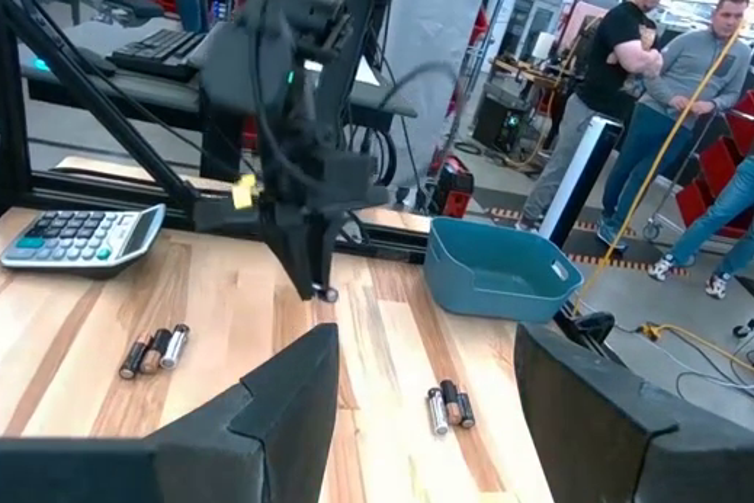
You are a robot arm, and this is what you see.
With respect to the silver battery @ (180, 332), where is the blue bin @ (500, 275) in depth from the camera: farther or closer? farther
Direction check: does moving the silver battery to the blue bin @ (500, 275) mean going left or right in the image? right
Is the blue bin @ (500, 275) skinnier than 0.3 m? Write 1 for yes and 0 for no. 1
